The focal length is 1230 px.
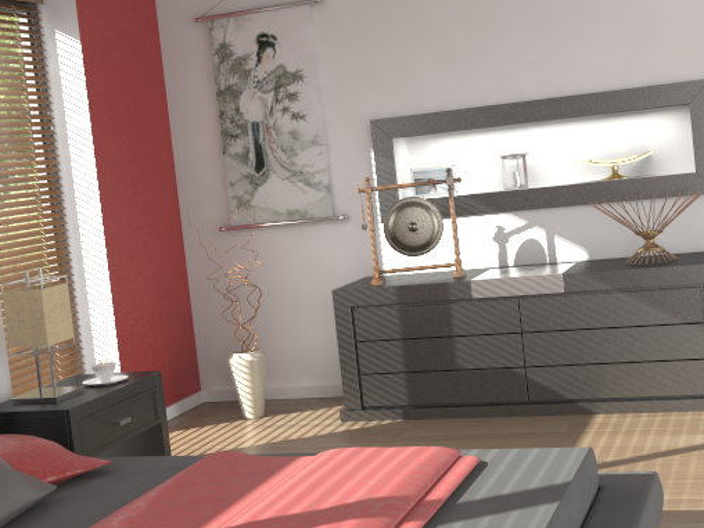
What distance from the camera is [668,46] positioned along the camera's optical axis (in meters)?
5.55

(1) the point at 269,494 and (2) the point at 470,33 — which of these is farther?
(2) the point at 470,33

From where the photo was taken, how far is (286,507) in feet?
9.90

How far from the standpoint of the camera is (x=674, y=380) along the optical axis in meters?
5.17

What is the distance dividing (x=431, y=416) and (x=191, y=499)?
7.78 ft

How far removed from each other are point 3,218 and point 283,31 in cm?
171

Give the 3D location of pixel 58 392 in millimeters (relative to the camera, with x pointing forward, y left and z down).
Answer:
(4584, 1098, 482)

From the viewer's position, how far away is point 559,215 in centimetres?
580

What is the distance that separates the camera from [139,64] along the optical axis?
6.13 m

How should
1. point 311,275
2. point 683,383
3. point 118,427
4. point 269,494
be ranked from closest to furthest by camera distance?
point 269,494 < point 118,427 < point 683,383 < point 311,275

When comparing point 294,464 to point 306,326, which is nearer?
point 294,464

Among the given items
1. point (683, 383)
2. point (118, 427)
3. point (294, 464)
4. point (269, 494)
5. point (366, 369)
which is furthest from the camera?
point (366, 369)

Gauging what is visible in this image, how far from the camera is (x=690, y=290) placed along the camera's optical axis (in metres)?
5.10

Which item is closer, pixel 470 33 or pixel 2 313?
pixel 2 313

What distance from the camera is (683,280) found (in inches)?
201

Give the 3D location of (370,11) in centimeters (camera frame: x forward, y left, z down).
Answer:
(598, -9, -123)

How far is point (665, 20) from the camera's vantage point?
5.55 metres

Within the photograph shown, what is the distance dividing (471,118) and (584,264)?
0.89 m

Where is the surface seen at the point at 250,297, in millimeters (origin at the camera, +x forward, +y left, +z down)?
(6363, 529, 172)

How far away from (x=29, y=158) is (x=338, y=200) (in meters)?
1.53

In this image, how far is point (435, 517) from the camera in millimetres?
2988

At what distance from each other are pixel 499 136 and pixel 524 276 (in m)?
1.04

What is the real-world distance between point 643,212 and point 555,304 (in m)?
0.73
